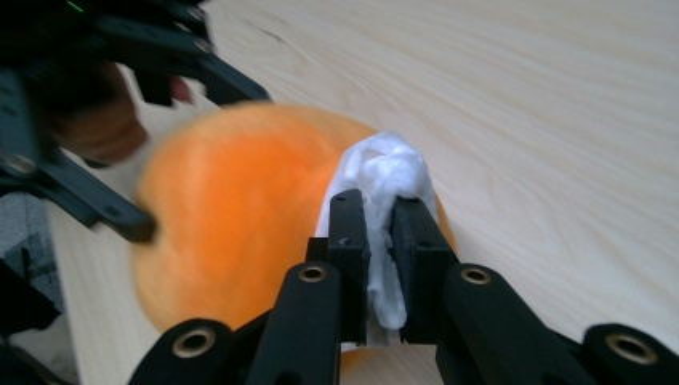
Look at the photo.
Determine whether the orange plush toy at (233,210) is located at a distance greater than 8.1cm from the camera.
yes
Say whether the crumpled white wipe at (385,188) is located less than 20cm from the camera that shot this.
yes
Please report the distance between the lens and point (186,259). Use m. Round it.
0.12m
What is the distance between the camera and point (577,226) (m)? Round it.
0.18m
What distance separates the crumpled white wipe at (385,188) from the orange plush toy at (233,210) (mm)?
58mm
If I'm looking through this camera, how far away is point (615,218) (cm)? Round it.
18cm
